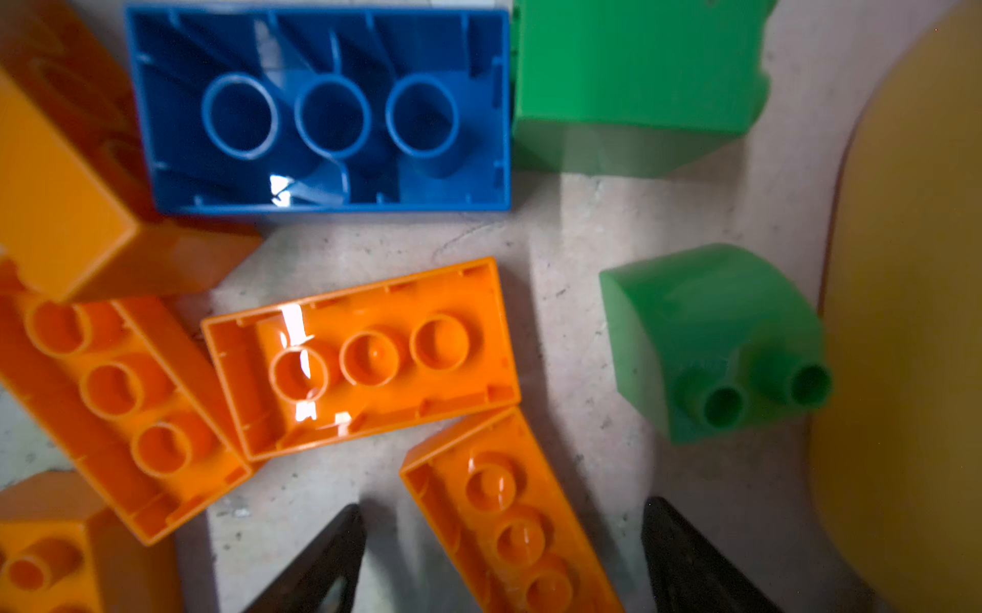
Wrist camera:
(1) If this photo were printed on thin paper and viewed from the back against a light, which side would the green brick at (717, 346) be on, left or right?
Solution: Left
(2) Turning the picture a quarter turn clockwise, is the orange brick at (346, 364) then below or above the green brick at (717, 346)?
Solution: Above
